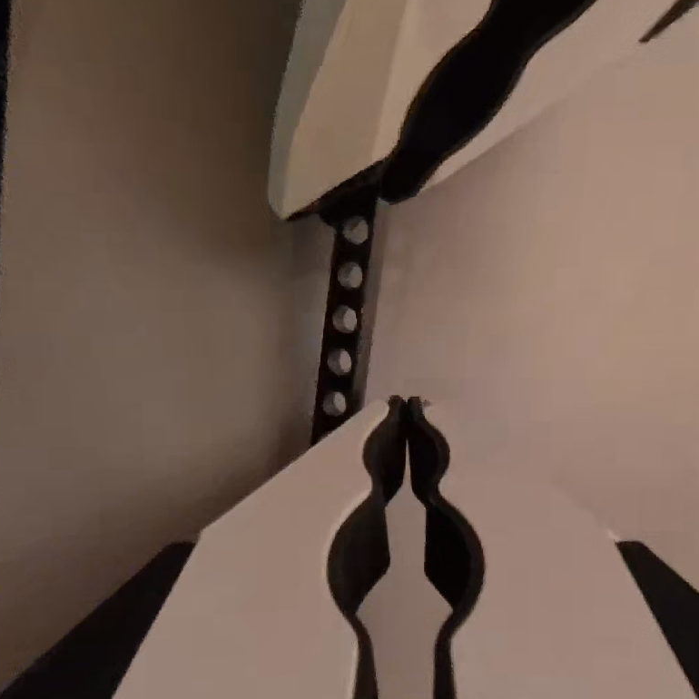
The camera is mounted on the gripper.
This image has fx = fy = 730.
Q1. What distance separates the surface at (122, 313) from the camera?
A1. 156 mm

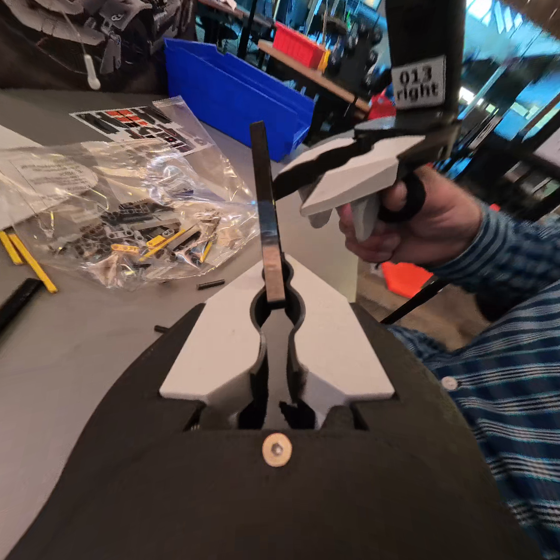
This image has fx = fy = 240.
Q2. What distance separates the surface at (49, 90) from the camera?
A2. 376 mm

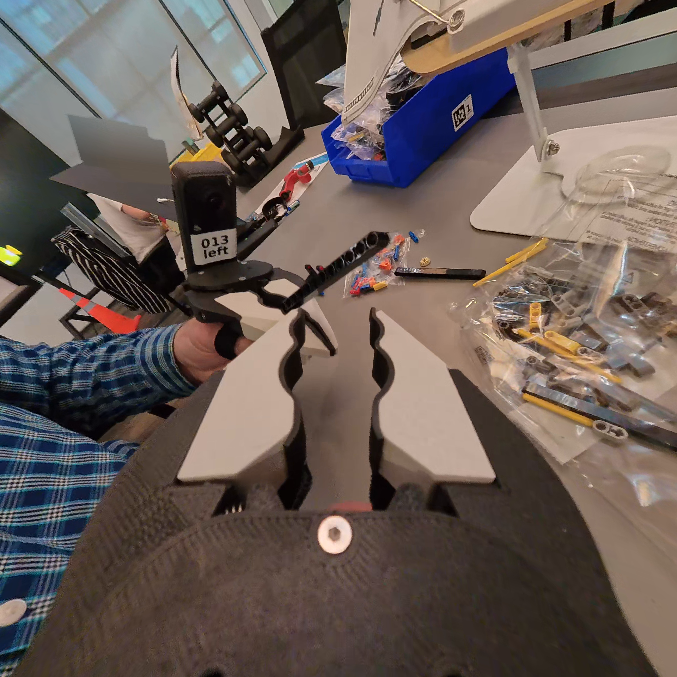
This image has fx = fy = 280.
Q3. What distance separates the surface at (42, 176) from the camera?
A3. 2574 mm

